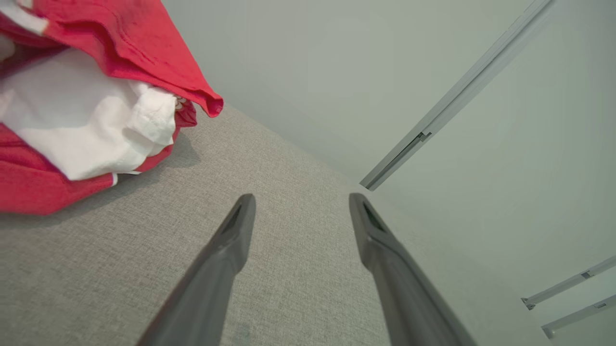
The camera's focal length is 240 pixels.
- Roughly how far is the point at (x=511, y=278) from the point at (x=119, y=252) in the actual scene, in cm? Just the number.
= 134.0
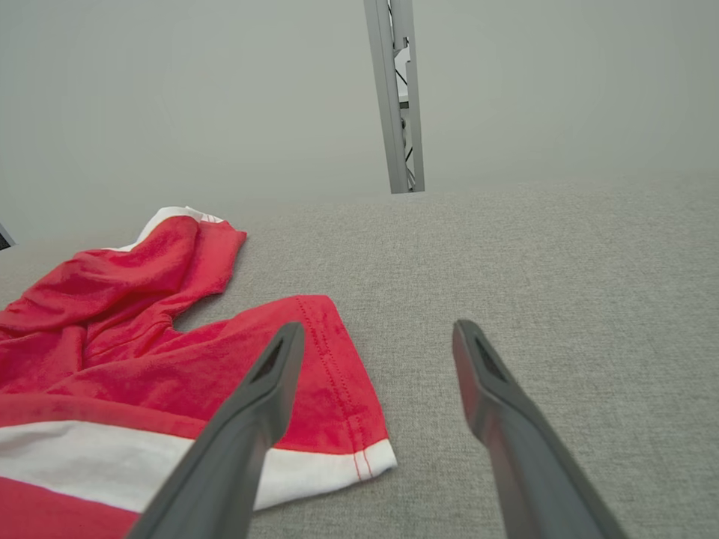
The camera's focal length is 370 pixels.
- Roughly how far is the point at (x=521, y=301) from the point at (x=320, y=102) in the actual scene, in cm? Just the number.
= 53.3
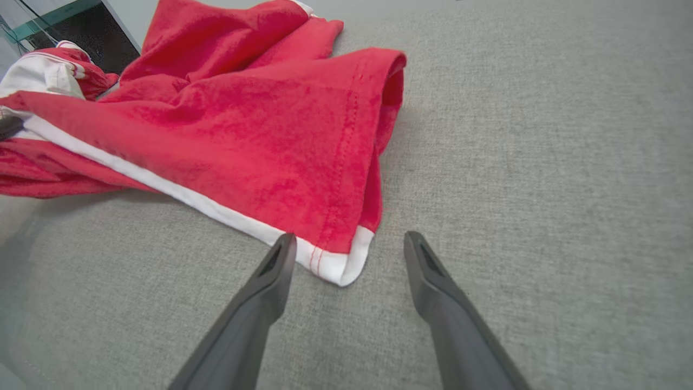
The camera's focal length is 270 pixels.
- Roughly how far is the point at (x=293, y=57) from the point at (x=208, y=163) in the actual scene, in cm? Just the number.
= 11.4
